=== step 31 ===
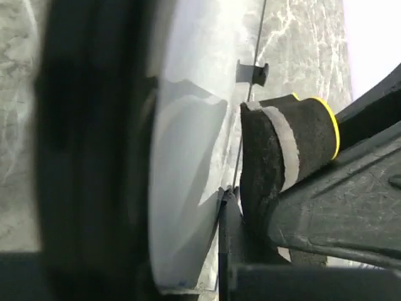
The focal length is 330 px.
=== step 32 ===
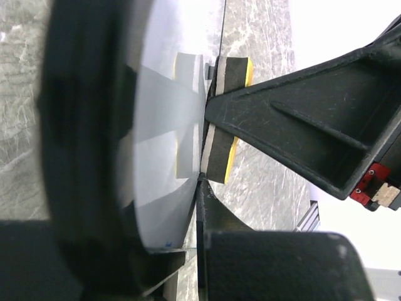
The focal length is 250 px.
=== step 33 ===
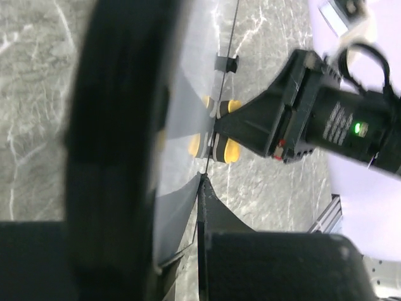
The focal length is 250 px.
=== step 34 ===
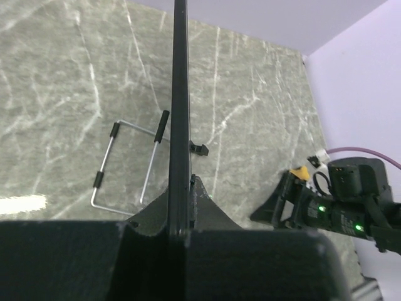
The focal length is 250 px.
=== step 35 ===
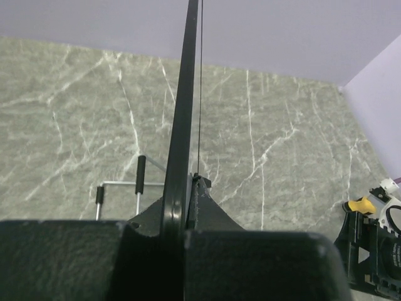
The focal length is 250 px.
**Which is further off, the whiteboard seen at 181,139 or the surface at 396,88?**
surface at 396,88

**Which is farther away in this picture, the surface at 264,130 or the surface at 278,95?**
surface at 278,95

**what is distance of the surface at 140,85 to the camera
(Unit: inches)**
20.2

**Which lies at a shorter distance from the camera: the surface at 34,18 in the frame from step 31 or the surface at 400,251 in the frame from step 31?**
surface at 400,251 in the frame from step 31

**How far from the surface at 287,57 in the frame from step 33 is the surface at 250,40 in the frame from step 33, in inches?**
5.6

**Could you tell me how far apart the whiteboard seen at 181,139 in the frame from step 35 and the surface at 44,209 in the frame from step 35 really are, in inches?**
13.4

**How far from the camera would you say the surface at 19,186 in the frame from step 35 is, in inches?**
13.6

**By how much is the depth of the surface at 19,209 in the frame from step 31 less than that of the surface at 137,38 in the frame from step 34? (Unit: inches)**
11.1

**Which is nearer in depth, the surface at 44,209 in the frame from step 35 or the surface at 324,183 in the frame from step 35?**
surface at 44,209 in the frame from step 35

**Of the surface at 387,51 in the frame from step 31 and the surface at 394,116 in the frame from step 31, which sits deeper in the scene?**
surface at 387,51 in the frame from step 31

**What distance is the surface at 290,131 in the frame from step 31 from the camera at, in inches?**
3.0

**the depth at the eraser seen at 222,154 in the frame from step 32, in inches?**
5.6

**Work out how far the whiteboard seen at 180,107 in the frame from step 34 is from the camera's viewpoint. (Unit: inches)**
3.3

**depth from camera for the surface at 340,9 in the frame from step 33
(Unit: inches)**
8.5

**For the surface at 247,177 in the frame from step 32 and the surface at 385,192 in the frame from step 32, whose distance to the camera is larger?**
surface at 247,177 in the frame from step 32

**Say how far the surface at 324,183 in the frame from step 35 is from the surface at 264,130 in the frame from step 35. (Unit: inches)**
6.9

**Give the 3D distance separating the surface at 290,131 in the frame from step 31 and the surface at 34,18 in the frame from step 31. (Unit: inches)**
8.6

